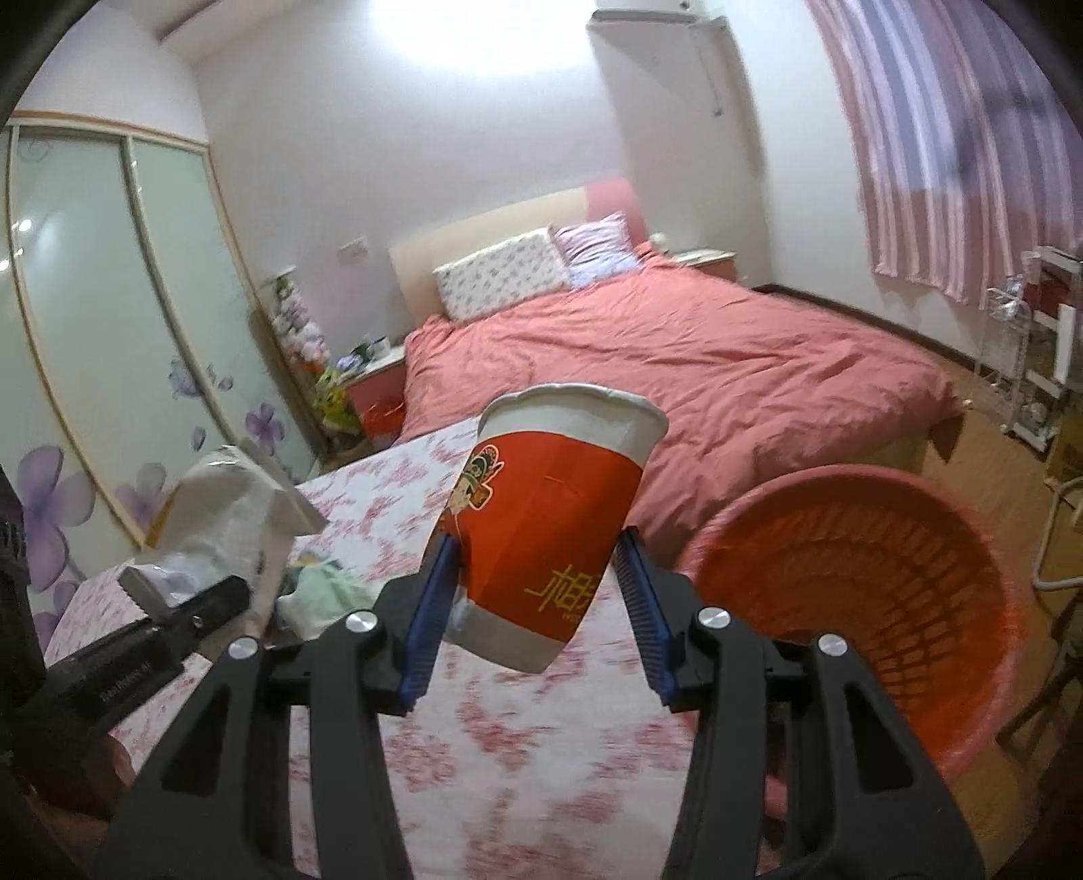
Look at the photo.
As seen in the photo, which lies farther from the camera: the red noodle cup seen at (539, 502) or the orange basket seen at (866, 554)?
the orange basket
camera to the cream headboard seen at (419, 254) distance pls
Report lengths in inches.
~83.6 inches
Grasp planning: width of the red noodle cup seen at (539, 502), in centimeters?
~5.0 centimeters
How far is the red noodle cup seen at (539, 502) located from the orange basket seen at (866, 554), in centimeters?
~36.7 centimeters
